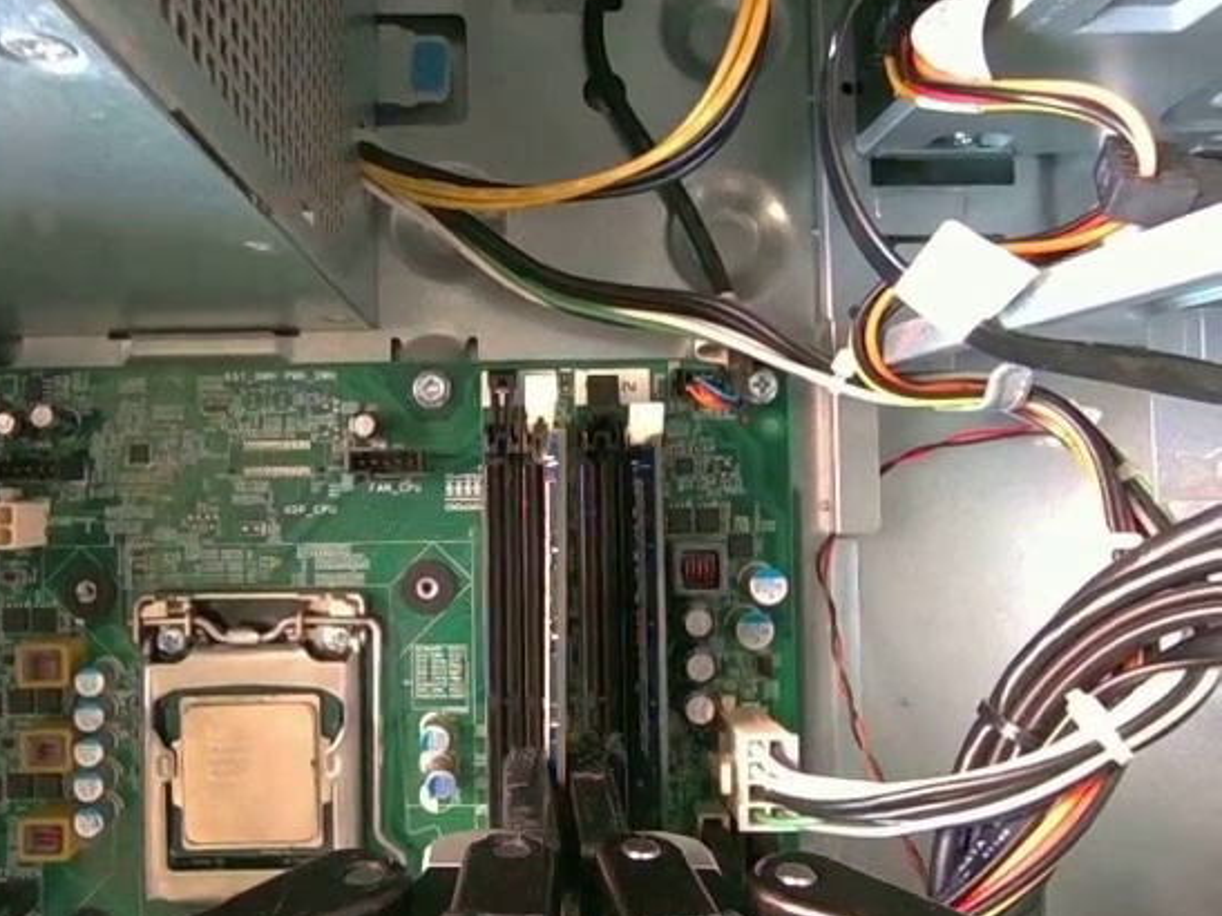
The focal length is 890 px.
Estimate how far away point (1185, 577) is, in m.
0.136
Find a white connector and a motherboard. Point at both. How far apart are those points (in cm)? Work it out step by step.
White connector: at (753, 736), depth: about 17.1 cm
Motherboard: at (157, 635), depth: about 19.1 cm
Offset in the image plane: about 12.4 cm
Depth offset = 19.1 - 17.1 = 2.0 cm
Total distance = sqrt(offset in the image plane^2 + depth offset^2) = sqrt(12.4^2 + 2.0^2) = 12.6 cm
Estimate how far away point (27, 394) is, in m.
0.196
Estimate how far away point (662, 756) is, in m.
0.170
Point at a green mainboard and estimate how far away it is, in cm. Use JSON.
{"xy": [217, 485], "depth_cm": 19.6}
